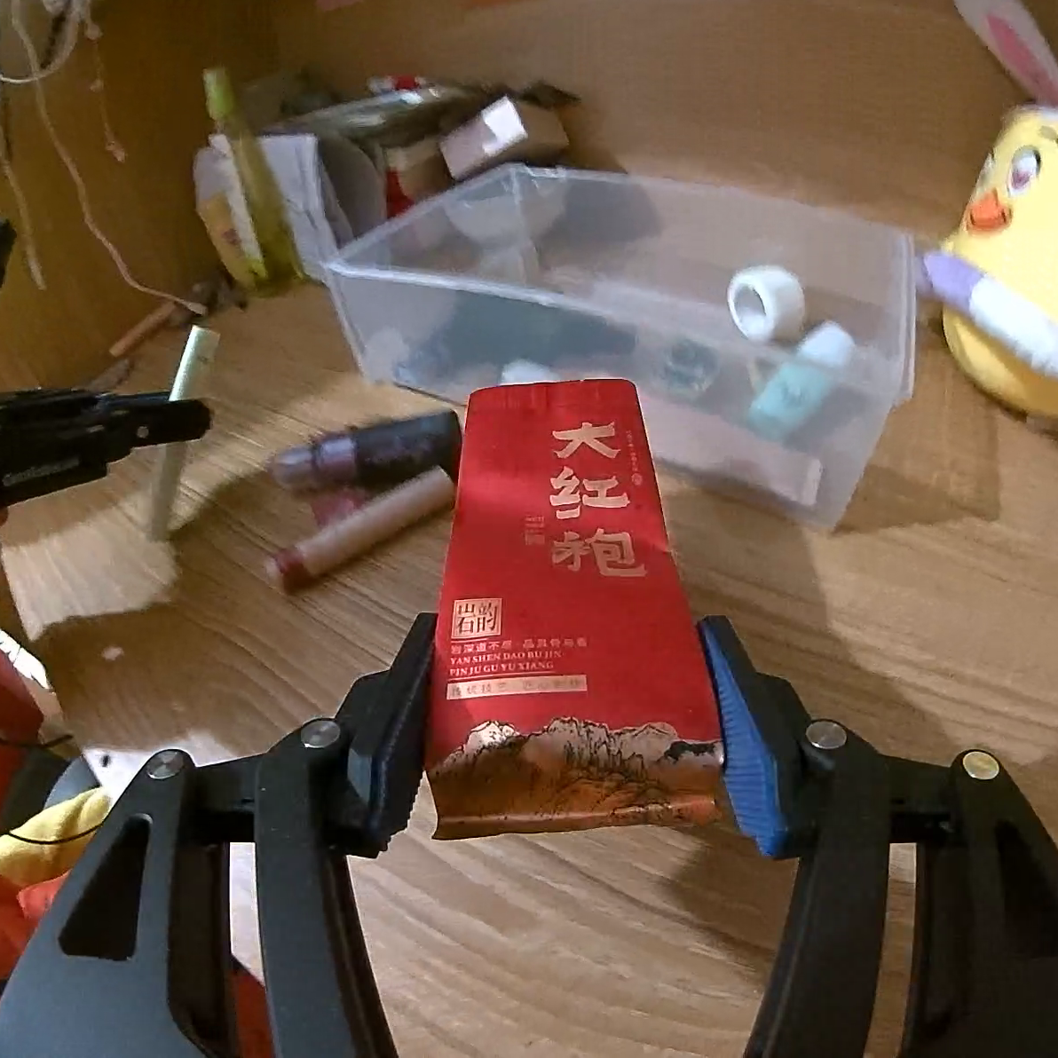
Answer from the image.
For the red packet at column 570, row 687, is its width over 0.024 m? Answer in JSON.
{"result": true}
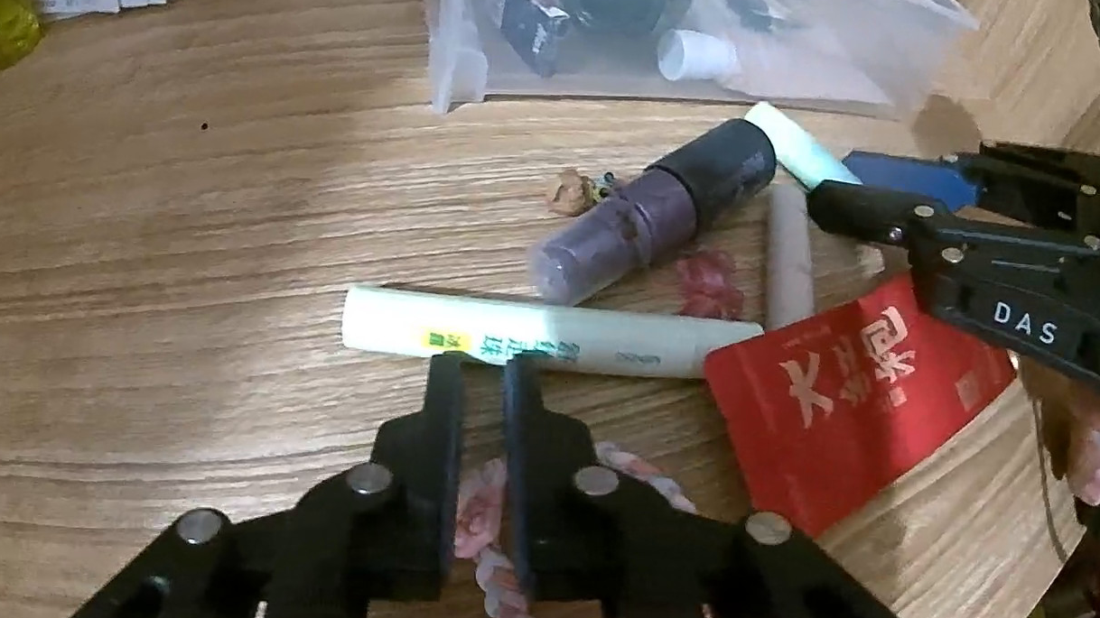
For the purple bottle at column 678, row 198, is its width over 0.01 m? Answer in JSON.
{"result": true}
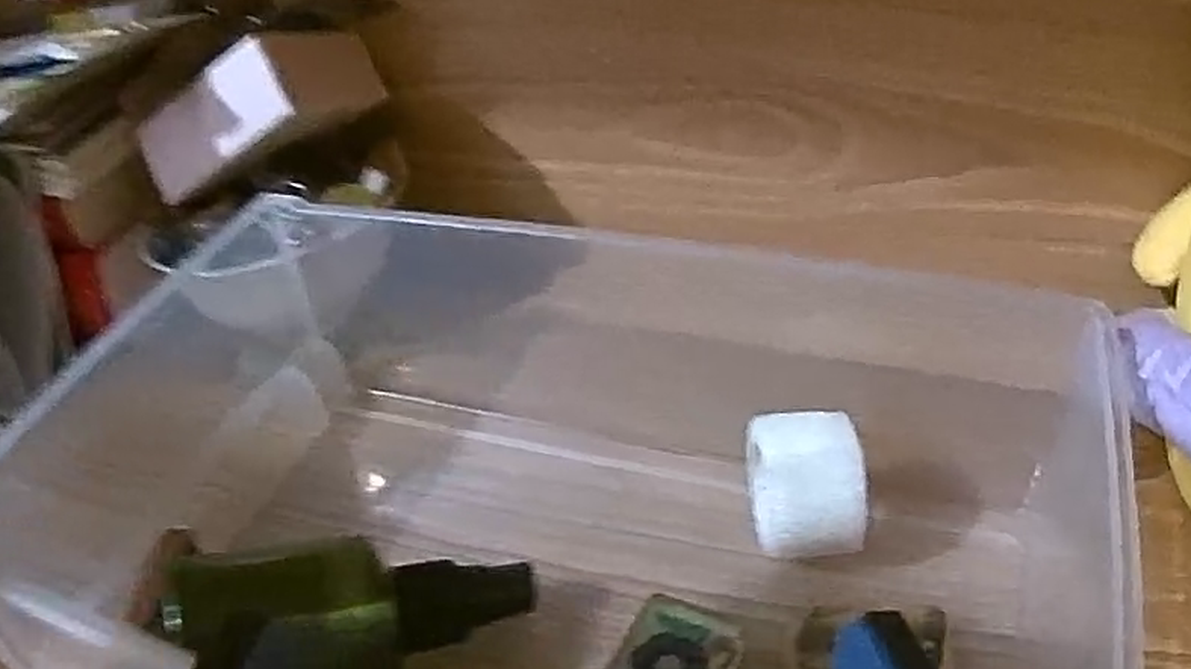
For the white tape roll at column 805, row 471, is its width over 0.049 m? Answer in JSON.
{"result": false}
